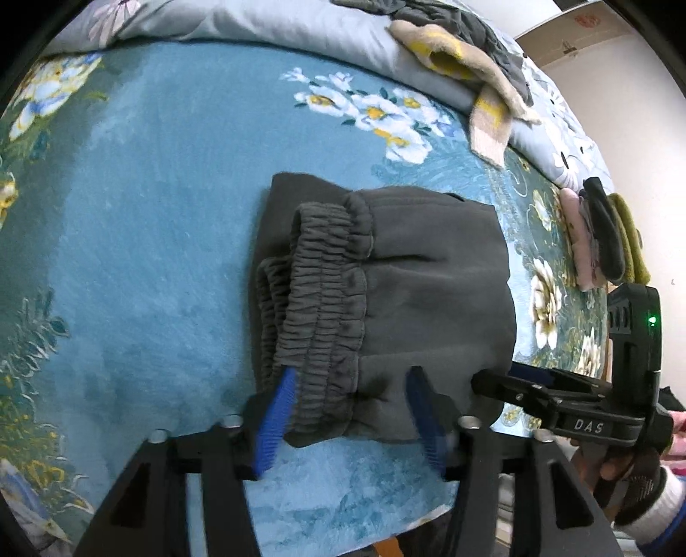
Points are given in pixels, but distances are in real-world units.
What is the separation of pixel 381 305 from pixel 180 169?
187 mm

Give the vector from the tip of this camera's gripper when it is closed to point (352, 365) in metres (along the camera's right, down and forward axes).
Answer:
(0.004, 0.001, 0.006)

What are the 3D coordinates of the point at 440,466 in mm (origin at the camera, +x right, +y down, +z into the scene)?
(27, 48, 60)

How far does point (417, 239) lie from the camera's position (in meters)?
0.154

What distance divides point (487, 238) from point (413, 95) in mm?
238

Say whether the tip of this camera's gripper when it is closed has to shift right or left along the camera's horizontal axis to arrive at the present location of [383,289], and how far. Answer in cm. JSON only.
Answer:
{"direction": "right", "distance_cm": 2.2}

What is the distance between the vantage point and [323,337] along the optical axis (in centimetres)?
13.2

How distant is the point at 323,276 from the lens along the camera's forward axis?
134mm

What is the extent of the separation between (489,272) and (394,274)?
93 mm

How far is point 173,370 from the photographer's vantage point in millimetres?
151

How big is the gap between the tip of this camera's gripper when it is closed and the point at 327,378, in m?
0.011

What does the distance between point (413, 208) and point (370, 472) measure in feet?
0.728

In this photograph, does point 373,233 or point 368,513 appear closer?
point 373,233

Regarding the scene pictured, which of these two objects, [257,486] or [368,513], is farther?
[368,513]

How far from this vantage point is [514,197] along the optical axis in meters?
0.340

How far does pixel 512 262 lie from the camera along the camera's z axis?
310 millimetres

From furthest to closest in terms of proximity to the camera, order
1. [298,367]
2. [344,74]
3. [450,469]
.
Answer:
[344,74] > [298,367] > [450,469]

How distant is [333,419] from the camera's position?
13.3 centimetres

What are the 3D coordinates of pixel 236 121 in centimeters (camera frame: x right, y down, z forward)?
(-9.8, -15.9, 18.4)

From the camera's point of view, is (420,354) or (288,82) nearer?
(420,354)

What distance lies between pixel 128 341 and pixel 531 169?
2.171ft

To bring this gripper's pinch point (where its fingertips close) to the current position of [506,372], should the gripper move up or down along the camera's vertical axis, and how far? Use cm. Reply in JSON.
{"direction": "down", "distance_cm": 2.7}

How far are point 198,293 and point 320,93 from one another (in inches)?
9.38

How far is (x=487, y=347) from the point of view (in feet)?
0.589

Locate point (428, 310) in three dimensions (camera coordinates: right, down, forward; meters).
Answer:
(0.052, 0.008, 0.160)

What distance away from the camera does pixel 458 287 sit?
16.6cm

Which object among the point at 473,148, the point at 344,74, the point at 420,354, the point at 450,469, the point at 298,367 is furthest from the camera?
the point at 473,148
